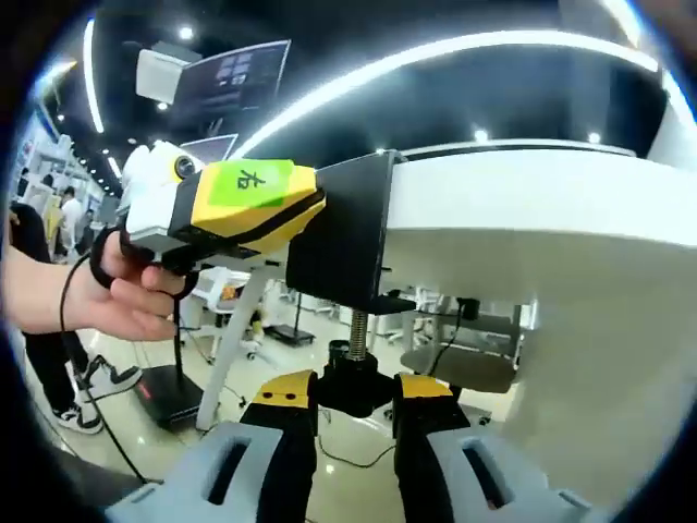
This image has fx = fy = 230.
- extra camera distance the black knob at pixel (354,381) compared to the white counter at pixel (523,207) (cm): 4.5
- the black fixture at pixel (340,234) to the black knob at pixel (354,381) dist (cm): 6.3
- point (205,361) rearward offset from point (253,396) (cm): 15.3
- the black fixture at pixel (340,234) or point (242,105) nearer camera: black fixture at pixel (340,234)
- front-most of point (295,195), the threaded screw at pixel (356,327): point (295,195)
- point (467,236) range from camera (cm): 6.1
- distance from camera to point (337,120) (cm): 285.1
